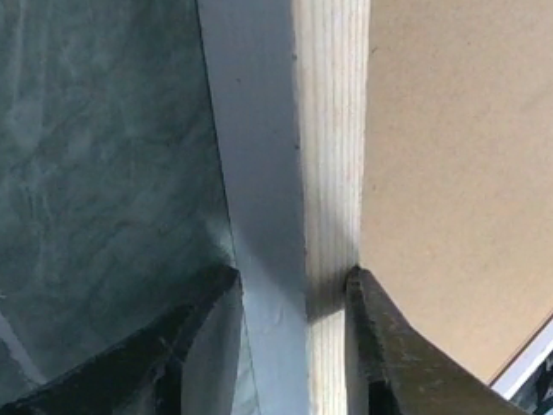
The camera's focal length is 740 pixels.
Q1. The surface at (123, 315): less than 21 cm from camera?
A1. Yes

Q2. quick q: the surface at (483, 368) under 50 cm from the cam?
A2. Yes

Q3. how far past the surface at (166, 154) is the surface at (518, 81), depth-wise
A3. 7.3 cm

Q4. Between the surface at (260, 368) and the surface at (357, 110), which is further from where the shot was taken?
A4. The surface at (260, 368)

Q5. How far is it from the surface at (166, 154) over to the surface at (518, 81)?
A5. 11.2 cm

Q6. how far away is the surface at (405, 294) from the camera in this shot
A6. 21.3 cm

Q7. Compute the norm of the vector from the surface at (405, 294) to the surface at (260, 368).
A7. 5.8 cm

